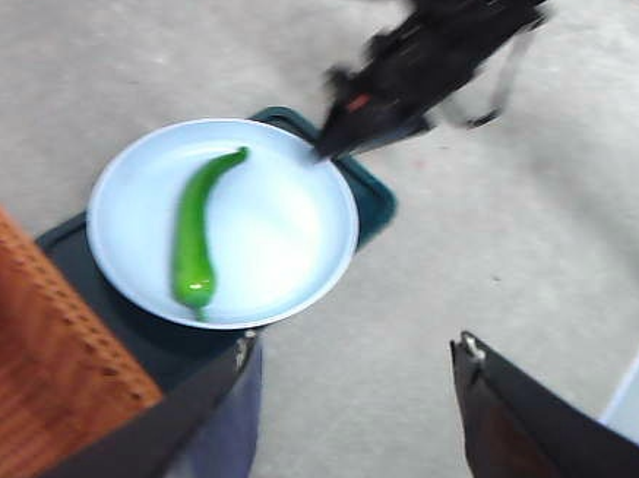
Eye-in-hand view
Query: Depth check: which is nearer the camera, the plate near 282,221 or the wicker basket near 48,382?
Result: The wicker basket.
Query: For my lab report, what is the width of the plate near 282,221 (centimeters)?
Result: Roughly 20.4cm.
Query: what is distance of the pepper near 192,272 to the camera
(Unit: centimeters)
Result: Roughly 47.7cm.
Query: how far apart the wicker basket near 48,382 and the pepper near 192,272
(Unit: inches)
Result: Roughly 4.5in.
